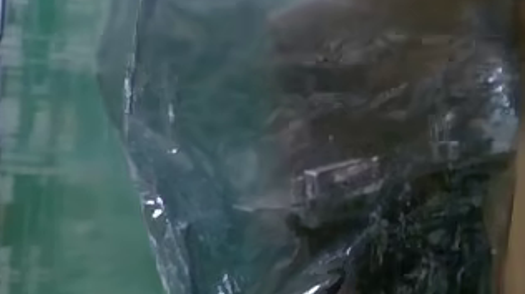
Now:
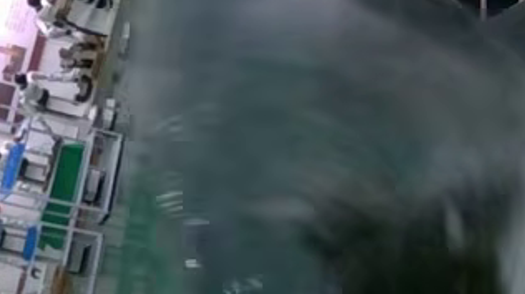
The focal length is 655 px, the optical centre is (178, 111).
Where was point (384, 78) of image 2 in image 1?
out of view
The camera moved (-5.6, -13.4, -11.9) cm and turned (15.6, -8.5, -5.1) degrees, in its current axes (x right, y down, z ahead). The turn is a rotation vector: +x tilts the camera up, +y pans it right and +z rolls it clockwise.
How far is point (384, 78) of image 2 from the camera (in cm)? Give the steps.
In image 1: out of view, so can't triangulate
Depth ≈ 19.6 cm
